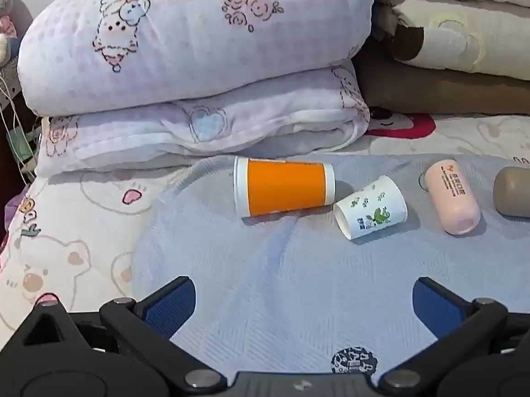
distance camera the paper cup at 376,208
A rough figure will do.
42 cm
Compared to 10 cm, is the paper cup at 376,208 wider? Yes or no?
no
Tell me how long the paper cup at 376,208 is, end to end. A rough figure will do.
9 cm
